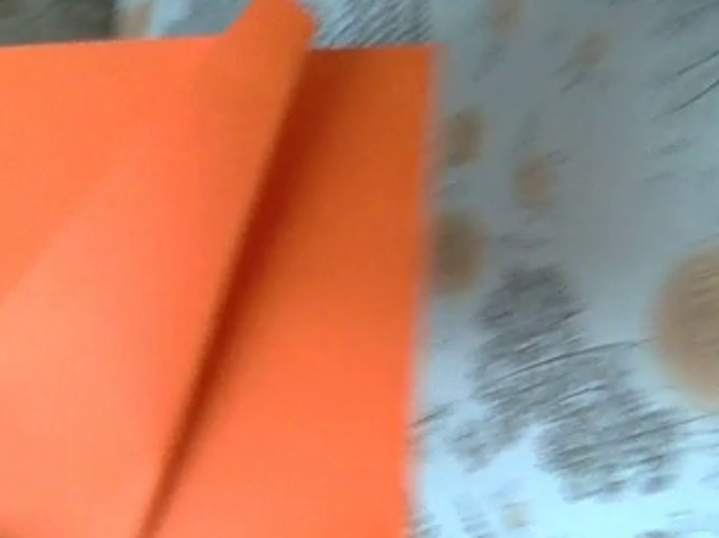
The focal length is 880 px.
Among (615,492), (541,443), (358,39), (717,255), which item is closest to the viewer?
(717,255)

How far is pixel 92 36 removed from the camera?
675 mm

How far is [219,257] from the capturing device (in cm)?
13.5

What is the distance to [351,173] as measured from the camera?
0.449 ft

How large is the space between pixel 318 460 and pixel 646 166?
0.138 meters

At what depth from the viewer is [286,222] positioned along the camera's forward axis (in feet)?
0.449

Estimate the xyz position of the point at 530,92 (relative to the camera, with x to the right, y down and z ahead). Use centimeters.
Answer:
(5.2, -5.4, 27.5)

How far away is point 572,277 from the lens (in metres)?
0.259

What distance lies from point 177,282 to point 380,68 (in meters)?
0.046

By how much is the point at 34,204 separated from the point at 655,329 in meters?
0.161

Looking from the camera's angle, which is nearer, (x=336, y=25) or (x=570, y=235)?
(x=570, y=235)

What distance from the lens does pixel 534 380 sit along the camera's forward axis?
0.887 feet

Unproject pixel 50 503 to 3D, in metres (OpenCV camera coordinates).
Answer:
(-0.058, 0.044, 0.156)

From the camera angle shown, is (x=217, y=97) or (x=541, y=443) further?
(x=541, y=443)

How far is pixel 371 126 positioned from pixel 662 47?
5.10 inches

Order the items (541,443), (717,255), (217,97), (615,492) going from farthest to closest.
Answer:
(541,443) → (615,492) → (717,255) → (217,97)

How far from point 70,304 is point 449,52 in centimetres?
19.9

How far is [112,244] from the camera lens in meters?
0.140

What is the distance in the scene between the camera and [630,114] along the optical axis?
0.243 m

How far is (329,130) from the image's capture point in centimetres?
13.5

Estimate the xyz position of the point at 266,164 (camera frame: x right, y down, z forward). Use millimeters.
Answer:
(-14, -16, 132)

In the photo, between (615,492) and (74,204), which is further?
(615,492)
